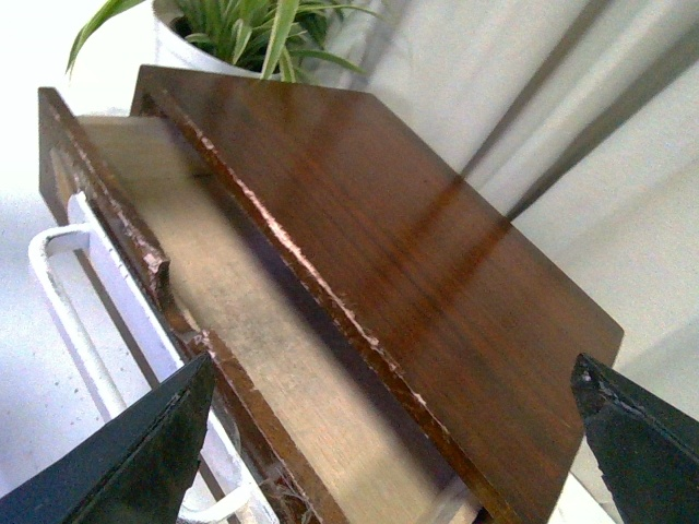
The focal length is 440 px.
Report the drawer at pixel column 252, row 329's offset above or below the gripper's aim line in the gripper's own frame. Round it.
11 cm down
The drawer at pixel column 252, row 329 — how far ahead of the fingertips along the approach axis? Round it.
About 16 cm
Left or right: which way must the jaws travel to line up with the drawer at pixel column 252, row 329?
Left
